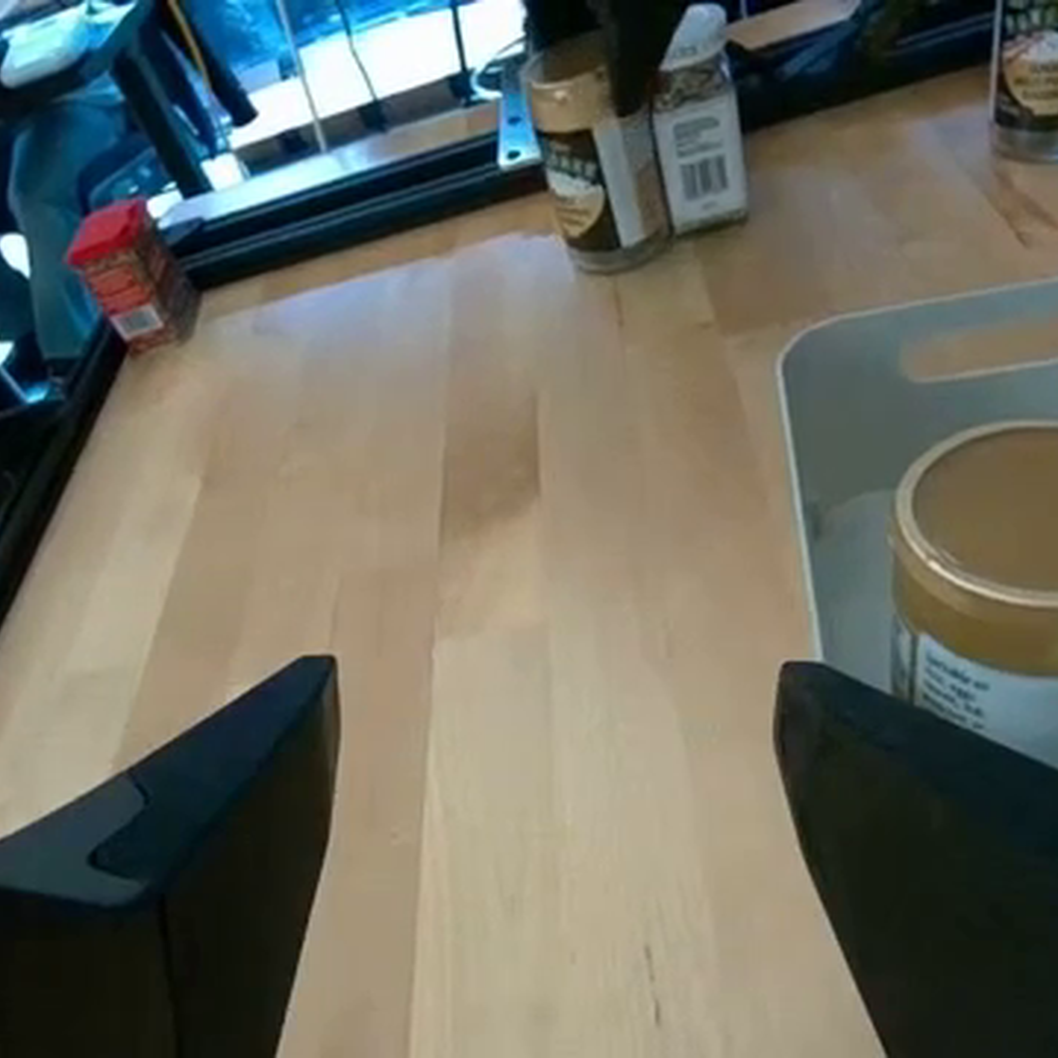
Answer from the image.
[request] Hey, how wide's the small red boxy container at x=139, y=289?
(A) 8.1 centimeters
(B) 5.6 centimeters
[reply] (B) 5.6 centimeters
[request] Longest visible extent of the small red boxy container at x=139, y=289?
(A) 18.4 centimeters
(B) 9.6 centimeters
(C) 35.2 centimeters
(D) 67.5 centimeters
[reply] (B) 9.6 centimeters
[request] What distance separates the white cap at x=695, y=45 from the camera?
(A) 27.2 centimeters
(B) 45.7 centimeters
[reply] (B) 45.7 centimeters
